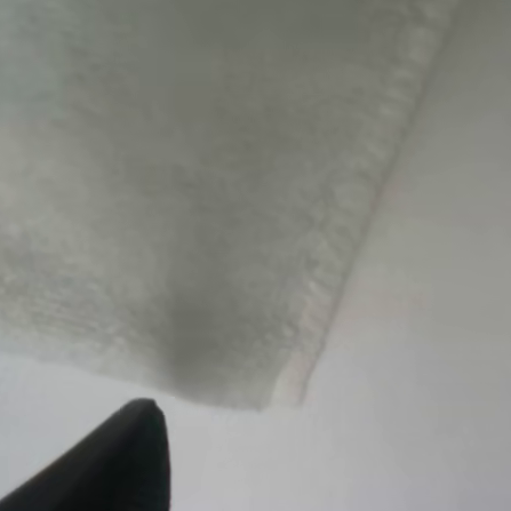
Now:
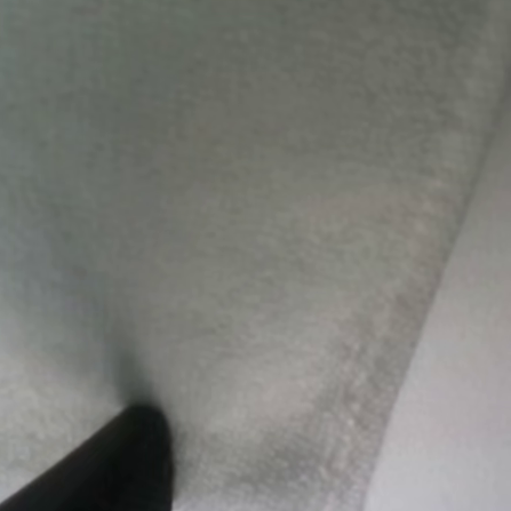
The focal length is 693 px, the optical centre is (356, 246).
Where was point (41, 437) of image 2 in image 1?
[20, 273]
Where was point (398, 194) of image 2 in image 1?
[370, 77]
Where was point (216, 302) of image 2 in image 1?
[200, 158]
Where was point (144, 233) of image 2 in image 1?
[145, 86]
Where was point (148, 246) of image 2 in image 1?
[146, 98]
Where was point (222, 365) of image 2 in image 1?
[197, 219]
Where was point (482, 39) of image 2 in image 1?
out of view
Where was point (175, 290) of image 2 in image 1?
[165, 143]
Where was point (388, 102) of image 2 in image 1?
out of view
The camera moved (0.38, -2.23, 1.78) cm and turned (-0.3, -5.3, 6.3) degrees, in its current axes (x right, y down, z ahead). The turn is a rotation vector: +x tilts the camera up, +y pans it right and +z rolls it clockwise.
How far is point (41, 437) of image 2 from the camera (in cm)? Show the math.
In image 1: (20, 273)
Lens distortion: small
Without the rotation = (20, 273) rotated by (0.3, 5.3, -6.3) degrees = (100, 300)
Parallax in y = 300 - 437 = -137 px
Pixels from centre = 300 - 246 = 54 px
Depth = (focal length * move down - pixels from centre * move ahead) / parallax = (693 * (-2.23) - 54 * 1.78) / (-137) = (-1545.39 - 96.12) / (-137) = -1641.51 / (-137) = 12.0 cm
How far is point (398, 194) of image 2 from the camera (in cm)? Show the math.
In image 1: (370, 77)
Lens distortion: small
Without the rotation = (370, 77) rotated by (0.3, 5.3, -6.3) degrees = (415, 68)
Parallax in y = 68 - 194 = -126 px
Pixels from centre = 68 - 246 = -178 px
Depth = (focal length * move down - pixels from centre * move ahead) / parallax = (693 * (-2.23) - (-178) * 1.78) / (-126) = (-1545.39 - (-316.84)) / (-126) = -1228.55 / (-126) = 9.8 cm
